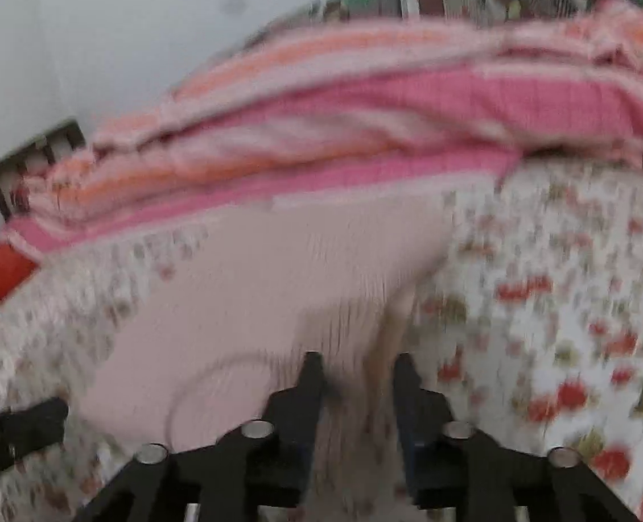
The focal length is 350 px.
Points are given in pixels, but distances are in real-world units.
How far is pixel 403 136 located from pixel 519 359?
0.328 m

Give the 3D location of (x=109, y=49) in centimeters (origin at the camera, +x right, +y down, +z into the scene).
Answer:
(-68.5, -66.1, 80.3)

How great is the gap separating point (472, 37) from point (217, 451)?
478mm

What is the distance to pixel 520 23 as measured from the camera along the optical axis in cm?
36.4

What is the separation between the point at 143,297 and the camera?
1.169 feet

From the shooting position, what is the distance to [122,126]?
23.54 inches

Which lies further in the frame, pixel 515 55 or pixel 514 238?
pixel 515 55

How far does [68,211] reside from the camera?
698 millimetres

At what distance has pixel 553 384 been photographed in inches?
5.20

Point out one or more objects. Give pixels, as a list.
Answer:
- pink garment (283, 296)

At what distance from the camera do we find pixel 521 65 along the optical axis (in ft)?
1.037

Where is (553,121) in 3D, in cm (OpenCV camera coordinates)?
(25.8, -16.3, 31.2)

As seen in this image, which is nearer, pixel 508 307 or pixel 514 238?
pixel 508 307

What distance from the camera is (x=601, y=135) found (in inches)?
11.57

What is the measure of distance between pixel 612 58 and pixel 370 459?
471 millimetres

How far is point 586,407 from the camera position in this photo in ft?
0.374

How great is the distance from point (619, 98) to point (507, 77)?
5.68 inches
